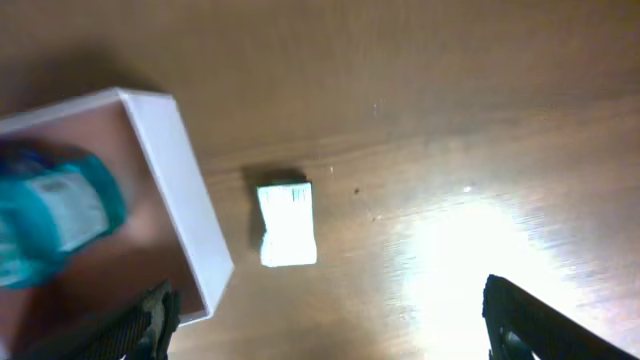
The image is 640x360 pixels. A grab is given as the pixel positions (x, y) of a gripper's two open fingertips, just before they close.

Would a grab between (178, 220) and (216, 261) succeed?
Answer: No

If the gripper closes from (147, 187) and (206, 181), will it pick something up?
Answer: Yes

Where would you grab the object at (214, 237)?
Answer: [[156, 209], [215, 204]]

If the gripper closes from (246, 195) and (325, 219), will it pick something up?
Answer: Yes

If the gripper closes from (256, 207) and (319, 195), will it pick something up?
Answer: Yes

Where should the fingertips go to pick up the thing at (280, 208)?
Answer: [[255, 222], [321, 217]]

